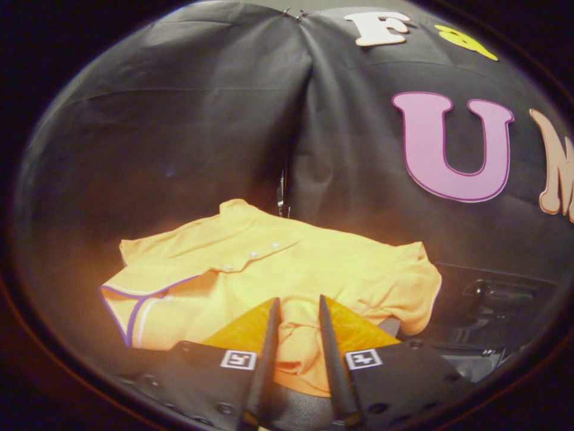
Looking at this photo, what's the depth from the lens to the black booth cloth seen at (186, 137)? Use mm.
382 mm

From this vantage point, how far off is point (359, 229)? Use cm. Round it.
53 cm

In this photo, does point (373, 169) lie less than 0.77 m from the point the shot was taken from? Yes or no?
Yes

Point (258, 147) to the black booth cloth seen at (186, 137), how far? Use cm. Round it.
19 cm

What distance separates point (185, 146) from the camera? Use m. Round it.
0.39 m

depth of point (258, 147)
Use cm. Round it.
48 cm

